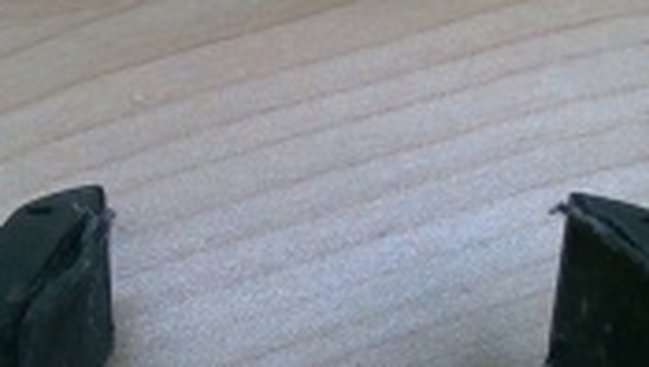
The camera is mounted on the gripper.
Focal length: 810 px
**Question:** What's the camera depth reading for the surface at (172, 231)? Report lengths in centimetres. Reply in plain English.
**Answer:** Its depth is about 11.7 centimeters.

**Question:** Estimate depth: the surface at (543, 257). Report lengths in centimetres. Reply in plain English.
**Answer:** 12.4 centimeters.

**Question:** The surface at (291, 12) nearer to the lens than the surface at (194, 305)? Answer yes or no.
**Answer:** No

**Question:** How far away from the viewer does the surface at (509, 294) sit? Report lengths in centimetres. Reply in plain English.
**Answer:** 12.0 centimeters from the camera.

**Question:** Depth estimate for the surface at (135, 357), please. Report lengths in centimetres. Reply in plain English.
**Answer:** 10.6 centimeters or so.

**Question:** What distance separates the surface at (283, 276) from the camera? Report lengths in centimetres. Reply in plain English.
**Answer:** Looks like 11.6 centimeters.

